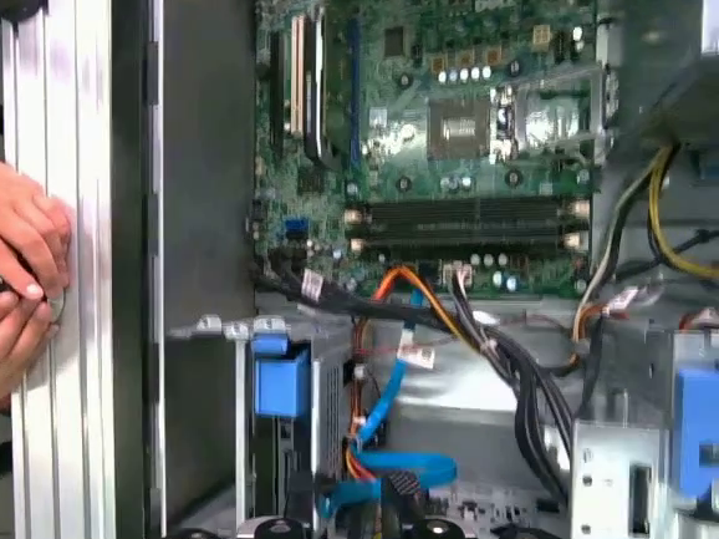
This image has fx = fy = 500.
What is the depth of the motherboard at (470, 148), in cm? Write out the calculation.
True size ≈ 24.3 cm
Opposite edges: (256, 148), (597, 148)
Size in pixels = 597 - 256 = 341 px
Distance = focal length * true size / size in pixels = 500 * 24.3 / 341 = 35.6 cm
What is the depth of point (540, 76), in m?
0.328
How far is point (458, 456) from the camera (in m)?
0.371
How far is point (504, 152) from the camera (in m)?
0.336
